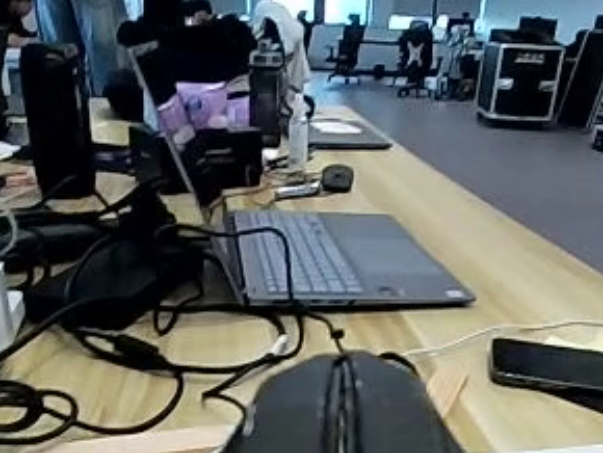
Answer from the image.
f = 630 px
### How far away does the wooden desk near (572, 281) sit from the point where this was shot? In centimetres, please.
The wooden desk near (572, 281) sits about 72.0 cm away.

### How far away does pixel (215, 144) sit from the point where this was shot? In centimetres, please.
Pixel (215, 144) sits about 108.9 cm away.

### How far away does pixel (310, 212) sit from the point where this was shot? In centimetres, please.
Pixel (310, 212) sits about 93.5 cm away.

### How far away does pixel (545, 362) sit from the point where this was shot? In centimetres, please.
Pixel (545, 362) sits about 50.8 cm away.

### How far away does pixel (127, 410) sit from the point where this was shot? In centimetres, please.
Pixel (127, 410) sits about 45.1 cm away.

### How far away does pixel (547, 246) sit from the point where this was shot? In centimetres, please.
Pixel (547, 246) sits about 85.1 cm away.

